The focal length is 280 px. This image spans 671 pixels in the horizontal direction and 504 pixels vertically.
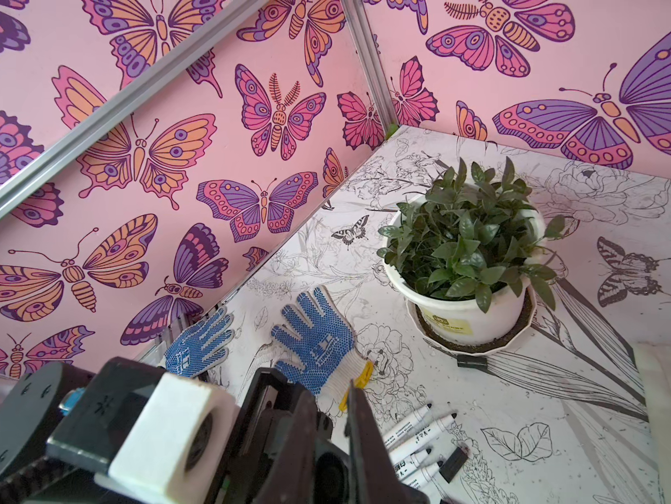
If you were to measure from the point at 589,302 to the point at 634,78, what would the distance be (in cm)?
27.2

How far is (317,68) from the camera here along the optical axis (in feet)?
2.077

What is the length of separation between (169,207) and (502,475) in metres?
0.668

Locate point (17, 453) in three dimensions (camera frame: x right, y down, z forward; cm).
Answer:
(-14.2, 8.4, 12.5)

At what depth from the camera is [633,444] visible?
0.276 meters

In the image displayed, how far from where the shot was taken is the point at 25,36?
1.294ft

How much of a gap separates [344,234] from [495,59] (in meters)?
0.390

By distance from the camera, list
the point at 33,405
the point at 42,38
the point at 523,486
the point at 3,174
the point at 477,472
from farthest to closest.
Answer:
the point at 3,174 → the point at 42,38 → the point at 477,472 → the point at 523,486 → the point at 33,405

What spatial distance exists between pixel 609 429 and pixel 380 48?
72.8 centimetres

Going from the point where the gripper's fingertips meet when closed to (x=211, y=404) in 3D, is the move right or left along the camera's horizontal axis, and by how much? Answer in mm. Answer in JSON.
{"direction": "left", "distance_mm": 41}

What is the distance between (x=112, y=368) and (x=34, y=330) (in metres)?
0.689

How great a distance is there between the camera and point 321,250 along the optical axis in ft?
2.020

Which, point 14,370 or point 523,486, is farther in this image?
point 14,370

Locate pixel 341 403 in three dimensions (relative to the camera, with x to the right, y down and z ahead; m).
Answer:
(0.008, 0.202, 0.409)

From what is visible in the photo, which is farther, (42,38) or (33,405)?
(42,38)

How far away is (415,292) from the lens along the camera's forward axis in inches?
11.89

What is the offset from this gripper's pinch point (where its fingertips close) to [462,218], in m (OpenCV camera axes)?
(0.119, -0.078, 0.166)

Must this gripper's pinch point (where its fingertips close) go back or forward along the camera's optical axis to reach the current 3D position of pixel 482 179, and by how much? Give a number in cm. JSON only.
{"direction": "forward", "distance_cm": 20.9}

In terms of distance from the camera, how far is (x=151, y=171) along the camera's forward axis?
21.38 inches

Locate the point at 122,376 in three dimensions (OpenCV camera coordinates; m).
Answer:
(-0.077, 0.042, 0.101)

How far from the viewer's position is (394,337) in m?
0.437

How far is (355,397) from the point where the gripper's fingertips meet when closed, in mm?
13

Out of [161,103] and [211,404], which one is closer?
[211,404]

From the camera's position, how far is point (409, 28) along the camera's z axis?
1.832ft

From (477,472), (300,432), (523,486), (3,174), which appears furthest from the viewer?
(3,174)

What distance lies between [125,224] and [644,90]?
2.772 ft

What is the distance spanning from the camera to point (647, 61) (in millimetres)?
342
